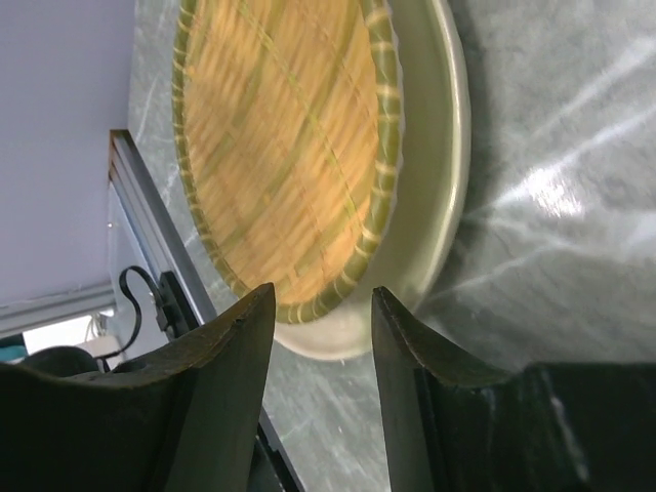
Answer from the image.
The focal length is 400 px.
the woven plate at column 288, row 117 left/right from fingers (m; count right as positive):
-0.016
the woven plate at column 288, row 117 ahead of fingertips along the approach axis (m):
0.077
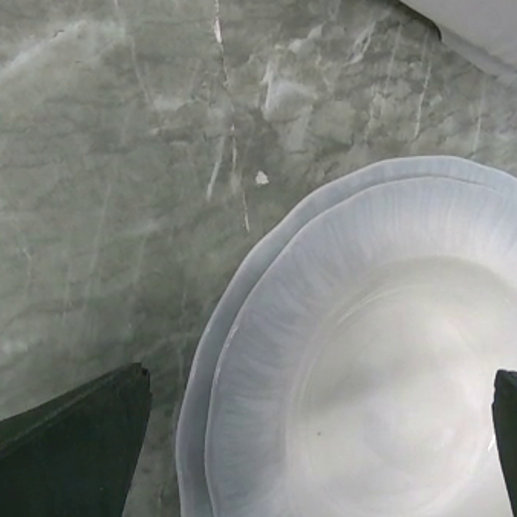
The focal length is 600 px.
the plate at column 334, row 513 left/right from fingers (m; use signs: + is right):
+0.002
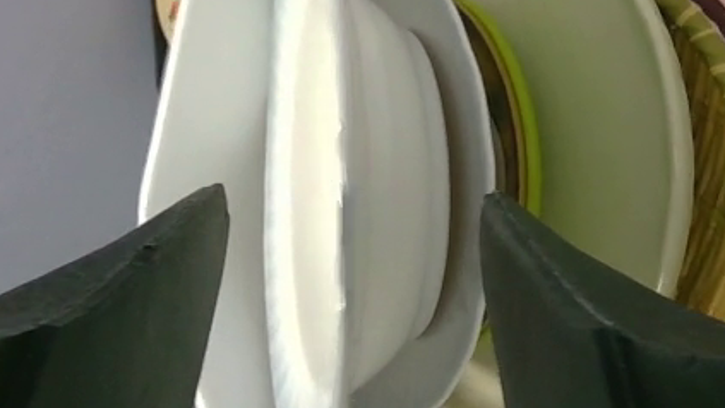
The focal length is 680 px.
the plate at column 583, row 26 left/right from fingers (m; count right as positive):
+0.075
